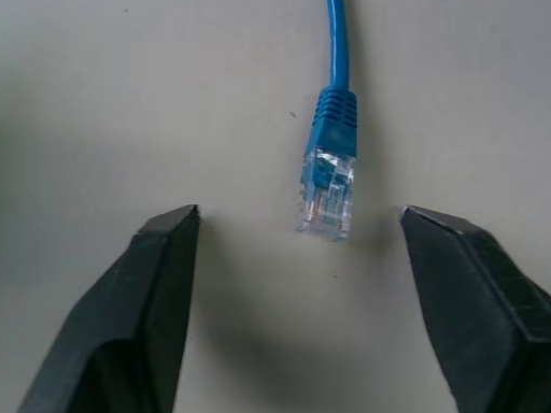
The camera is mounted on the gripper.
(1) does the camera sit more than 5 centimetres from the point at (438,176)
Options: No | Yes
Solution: Yes
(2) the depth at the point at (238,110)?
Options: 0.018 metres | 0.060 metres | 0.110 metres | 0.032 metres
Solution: 0.110 metres
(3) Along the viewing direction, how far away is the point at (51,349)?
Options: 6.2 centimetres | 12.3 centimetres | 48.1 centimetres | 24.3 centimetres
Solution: 6.2 centimetres
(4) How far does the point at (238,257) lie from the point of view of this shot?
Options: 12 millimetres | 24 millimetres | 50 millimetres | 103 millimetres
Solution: 103 millimetres
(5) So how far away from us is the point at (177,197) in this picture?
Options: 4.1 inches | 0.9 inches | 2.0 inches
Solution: 4.1 inches
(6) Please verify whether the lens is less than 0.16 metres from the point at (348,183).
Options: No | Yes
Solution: Yes
